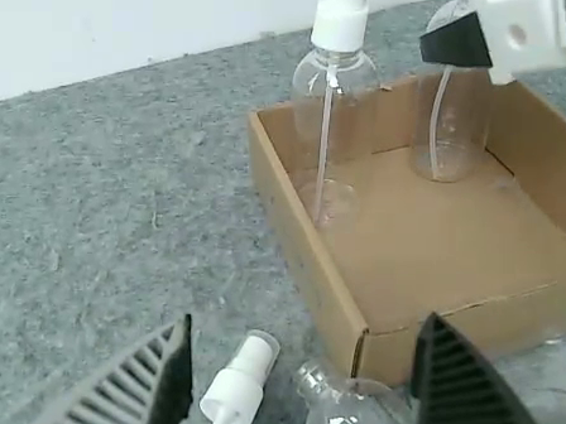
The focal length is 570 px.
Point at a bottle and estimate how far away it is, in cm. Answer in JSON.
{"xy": [336, 85], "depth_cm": 24.8}
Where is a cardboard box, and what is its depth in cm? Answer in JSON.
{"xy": [529, 242], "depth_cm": 28.9}
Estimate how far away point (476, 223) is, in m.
0.299
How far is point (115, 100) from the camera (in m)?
0.384
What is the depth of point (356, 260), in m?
0.287
